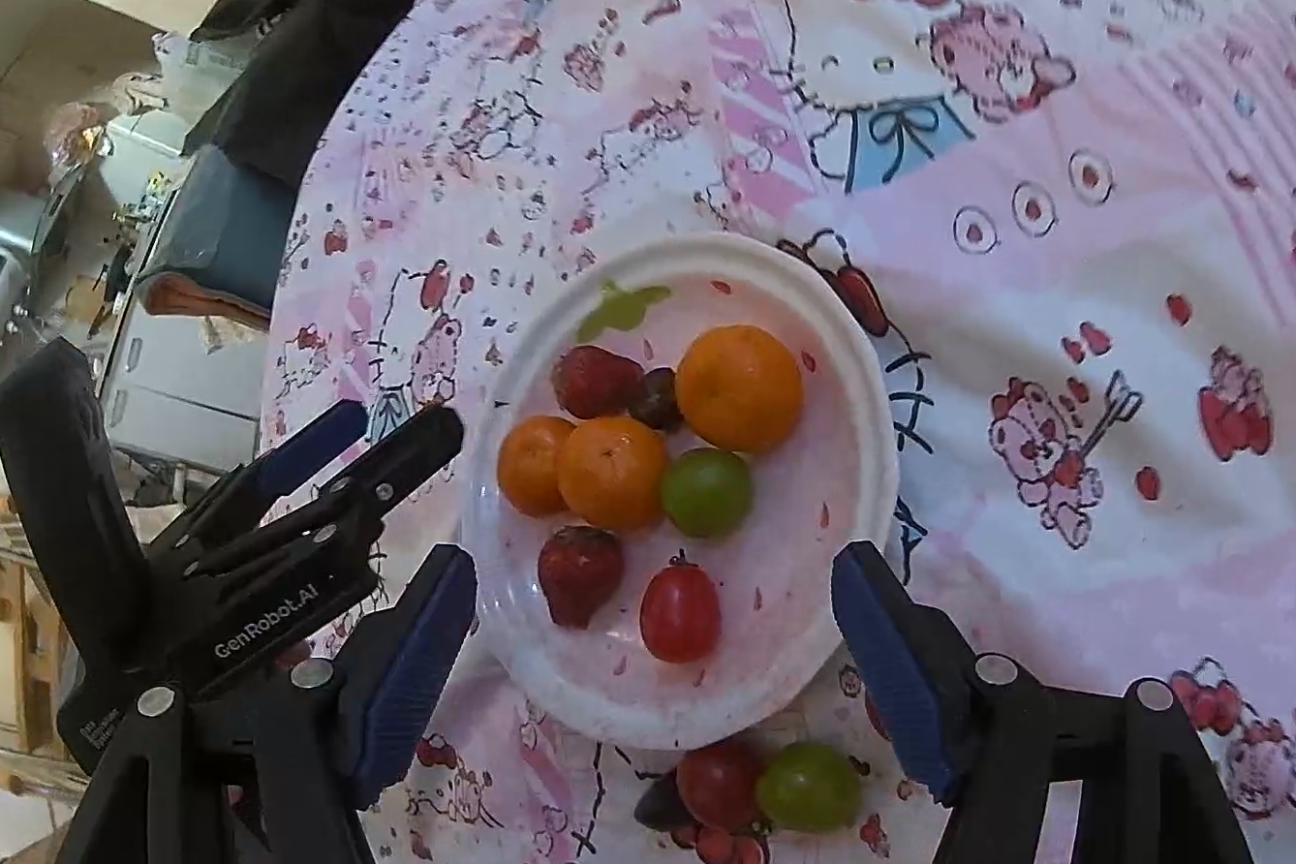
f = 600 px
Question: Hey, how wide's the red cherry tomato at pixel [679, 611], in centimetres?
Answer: 2.9cm.

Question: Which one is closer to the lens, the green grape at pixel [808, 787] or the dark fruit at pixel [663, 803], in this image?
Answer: The green grape.

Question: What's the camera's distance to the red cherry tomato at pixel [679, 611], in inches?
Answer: 7.7in.

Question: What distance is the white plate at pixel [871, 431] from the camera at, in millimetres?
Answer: 171mm.

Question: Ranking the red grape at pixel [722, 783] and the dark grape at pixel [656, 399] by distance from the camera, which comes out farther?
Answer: The dark grape.

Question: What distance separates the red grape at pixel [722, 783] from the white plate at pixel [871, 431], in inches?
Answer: 4.8in.

